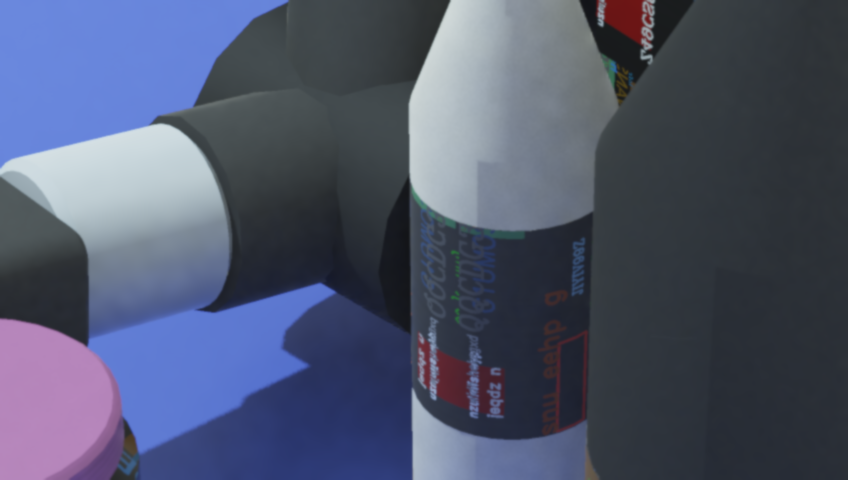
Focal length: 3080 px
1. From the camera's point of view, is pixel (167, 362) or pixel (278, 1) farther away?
pixel (278, 1)
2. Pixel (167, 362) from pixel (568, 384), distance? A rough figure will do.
17 centimetres
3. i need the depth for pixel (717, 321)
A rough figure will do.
66 centimetres
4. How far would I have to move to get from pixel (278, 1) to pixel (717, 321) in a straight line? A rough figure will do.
57 centimetres
